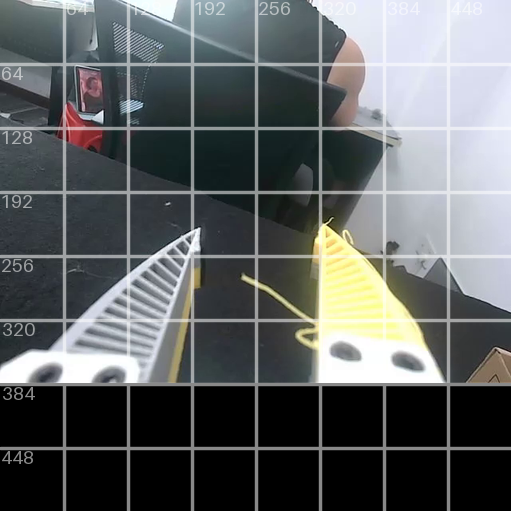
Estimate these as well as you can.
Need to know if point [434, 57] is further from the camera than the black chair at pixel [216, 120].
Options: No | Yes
Yes
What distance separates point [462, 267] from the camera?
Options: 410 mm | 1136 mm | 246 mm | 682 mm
1136 mm
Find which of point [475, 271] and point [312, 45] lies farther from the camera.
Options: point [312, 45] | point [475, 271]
point [475, 271]
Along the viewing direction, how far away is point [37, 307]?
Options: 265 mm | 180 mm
265 mm
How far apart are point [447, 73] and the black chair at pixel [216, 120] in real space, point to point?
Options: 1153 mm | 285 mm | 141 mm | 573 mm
1153 mm
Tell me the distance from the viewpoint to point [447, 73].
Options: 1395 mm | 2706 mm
1395 mm
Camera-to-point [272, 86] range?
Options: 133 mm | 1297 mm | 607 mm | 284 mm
607 mm
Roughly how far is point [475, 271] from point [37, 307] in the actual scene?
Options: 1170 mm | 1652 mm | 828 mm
1170 mm
